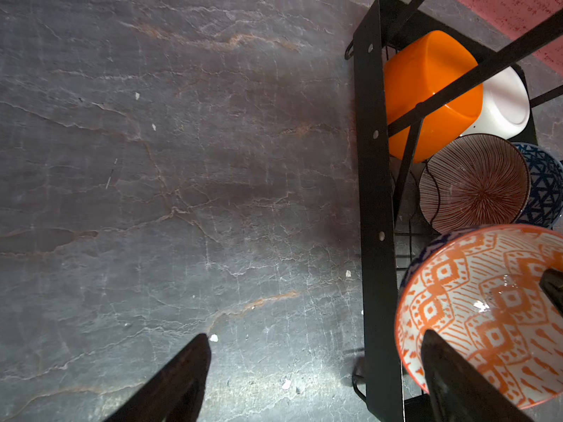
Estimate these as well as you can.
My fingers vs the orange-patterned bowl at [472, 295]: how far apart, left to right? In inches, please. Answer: 4.7 to the right
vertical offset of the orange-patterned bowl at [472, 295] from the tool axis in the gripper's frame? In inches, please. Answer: 1.9 down
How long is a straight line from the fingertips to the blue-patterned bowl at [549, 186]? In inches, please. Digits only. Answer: 13.6
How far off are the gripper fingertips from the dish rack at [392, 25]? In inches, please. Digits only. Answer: 10.8
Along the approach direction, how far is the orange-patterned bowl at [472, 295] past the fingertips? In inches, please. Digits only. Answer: 2.8
